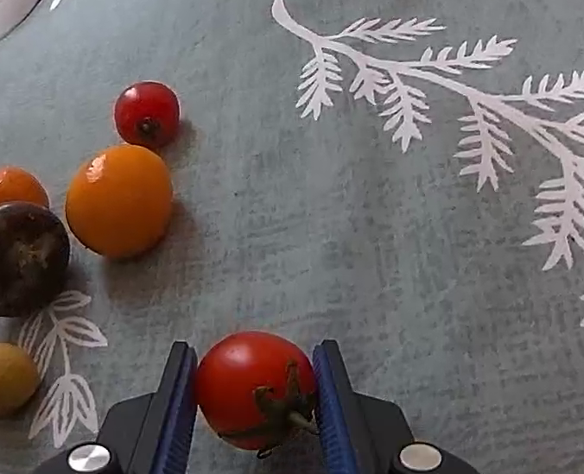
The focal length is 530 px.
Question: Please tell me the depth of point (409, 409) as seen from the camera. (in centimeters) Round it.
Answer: ~12 cm

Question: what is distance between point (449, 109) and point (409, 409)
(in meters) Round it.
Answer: ~0.11 m

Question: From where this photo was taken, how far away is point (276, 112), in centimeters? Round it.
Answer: ~21 cm

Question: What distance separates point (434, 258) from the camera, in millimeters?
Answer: ~150 mm

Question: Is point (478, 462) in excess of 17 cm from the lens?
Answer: no

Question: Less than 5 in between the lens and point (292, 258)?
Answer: no

